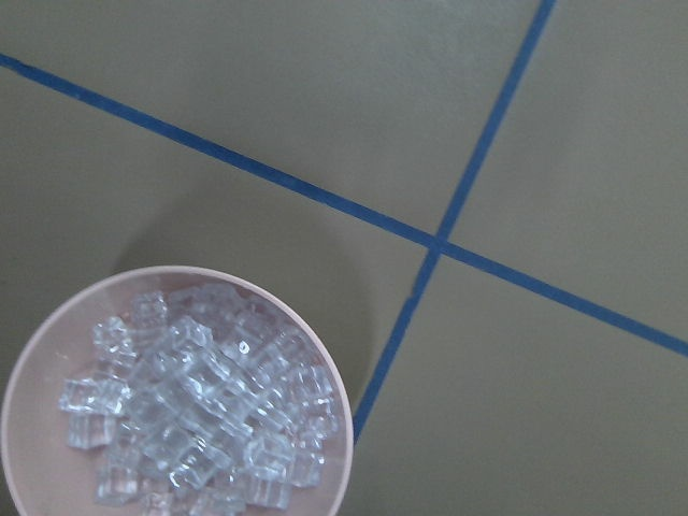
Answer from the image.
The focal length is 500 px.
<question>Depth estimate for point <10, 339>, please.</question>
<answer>It's 37.8cm away.</answer>
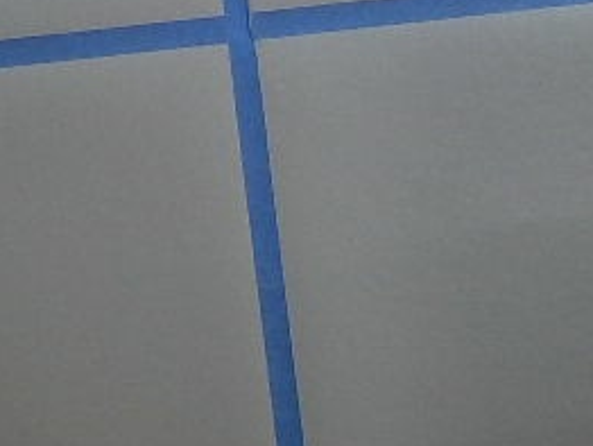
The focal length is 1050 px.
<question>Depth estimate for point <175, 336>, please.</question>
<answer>It's 37.9cm away.</answer>
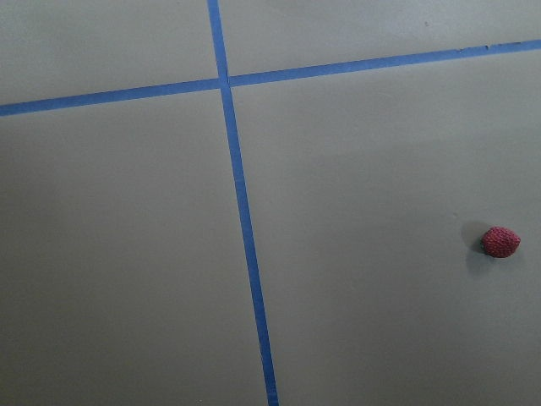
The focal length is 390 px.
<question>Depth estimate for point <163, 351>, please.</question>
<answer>It's 37.1cm away.</answer>
